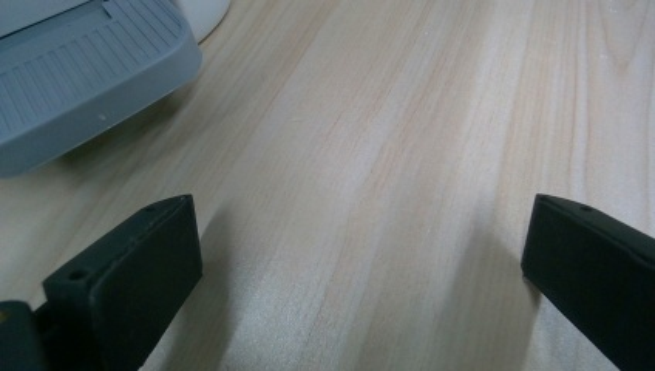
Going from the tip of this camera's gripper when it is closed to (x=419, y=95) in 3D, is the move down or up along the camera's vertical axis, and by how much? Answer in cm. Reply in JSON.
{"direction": "up", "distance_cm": 4.2}

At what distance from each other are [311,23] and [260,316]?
120mm

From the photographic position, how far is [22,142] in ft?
0.262

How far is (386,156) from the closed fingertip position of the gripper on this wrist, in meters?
0.020

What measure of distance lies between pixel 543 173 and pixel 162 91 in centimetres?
12.2

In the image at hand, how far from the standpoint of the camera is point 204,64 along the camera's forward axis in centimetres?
13.3

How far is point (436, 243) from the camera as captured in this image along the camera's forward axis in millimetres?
101

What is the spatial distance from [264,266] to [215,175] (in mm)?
35

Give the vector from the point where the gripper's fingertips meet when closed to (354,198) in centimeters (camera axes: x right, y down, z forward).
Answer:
(-0.1, -0.3, -0.6)

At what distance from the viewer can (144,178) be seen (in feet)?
0.358

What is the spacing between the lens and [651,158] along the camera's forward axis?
11.6 centimetres

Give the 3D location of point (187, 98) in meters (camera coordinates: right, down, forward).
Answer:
(-0.052, -0.033, 0.125)

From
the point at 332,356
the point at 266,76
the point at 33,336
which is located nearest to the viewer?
the point at 33,336

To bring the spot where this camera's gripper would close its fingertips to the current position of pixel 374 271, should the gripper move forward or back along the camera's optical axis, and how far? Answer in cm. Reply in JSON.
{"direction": "back", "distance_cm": 1.7}

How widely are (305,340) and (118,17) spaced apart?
0.105 meters

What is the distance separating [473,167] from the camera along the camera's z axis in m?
0.113

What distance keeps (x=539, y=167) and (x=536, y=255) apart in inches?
1.89

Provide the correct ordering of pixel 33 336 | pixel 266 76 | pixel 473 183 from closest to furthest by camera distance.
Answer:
1. pixel 33 336
2. pixel 473 183
3. pixel 266 76

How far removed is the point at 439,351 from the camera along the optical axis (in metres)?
0.087

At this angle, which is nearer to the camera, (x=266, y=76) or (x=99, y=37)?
(x=99, y=37)

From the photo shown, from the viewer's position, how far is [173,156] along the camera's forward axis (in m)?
0.113

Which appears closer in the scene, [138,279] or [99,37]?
[138,279]

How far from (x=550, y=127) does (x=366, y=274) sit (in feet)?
0.289

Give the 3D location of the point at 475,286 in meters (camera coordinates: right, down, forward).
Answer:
(0.042, 0.029, 0.095)

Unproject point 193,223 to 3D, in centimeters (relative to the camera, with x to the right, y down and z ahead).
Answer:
(-3.3, 0.9, 8.2)

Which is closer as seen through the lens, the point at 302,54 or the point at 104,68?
the point at 104,68

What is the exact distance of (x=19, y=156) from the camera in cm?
8.1
